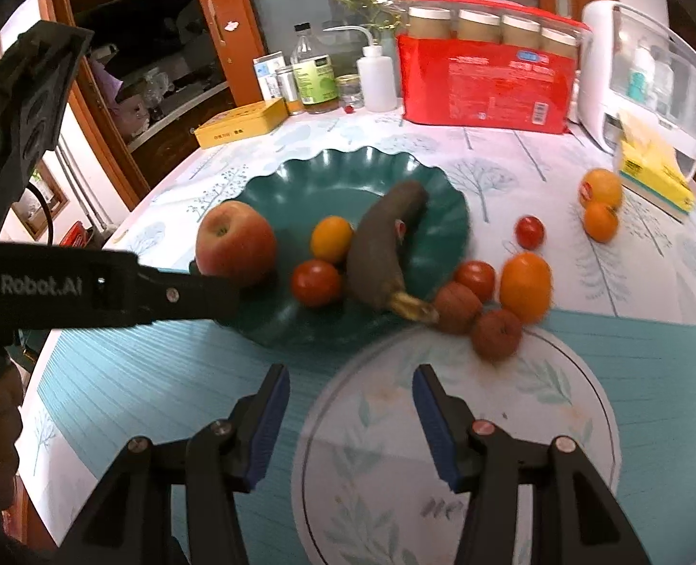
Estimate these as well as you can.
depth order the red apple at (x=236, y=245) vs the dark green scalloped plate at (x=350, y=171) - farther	the dark green scalloped plate
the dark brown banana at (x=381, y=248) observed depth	18.7 cm
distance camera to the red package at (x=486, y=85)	31.4 cm
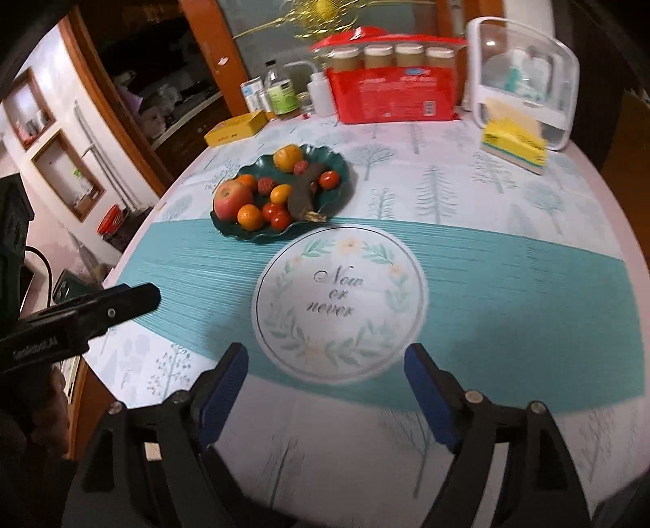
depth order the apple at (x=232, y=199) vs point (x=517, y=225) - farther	the apple at (x=232, y=199)
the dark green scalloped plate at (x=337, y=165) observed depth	38.7 cm
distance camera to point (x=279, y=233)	32.1 cm
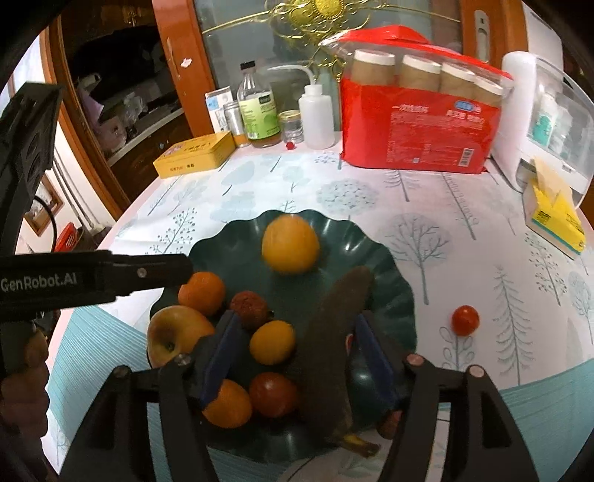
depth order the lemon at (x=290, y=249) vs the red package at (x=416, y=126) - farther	the red package
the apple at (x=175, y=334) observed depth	13.8 cm
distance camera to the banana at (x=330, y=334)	15.1 cm
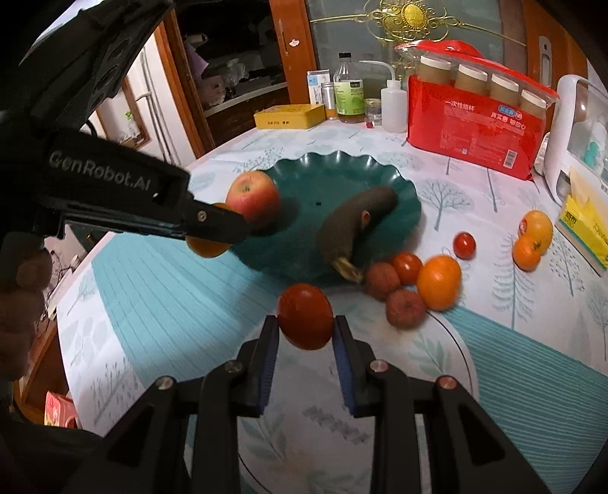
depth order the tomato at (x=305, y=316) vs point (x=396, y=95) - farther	point (x=396, y=95)
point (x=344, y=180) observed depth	31.8 cm
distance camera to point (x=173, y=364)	17.9 cm
